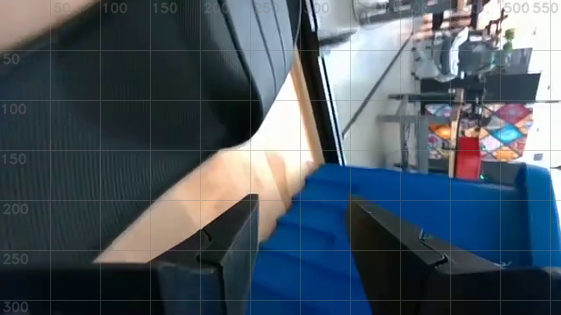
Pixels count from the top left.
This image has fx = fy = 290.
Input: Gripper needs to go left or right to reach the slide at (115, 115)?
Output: Looks like left.
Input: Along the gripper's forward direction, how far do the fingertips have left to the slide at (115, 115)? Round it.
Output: About 3cm, forward only.
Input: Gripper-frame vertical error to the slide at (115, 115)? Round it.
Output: Shift 3cm up to line up.
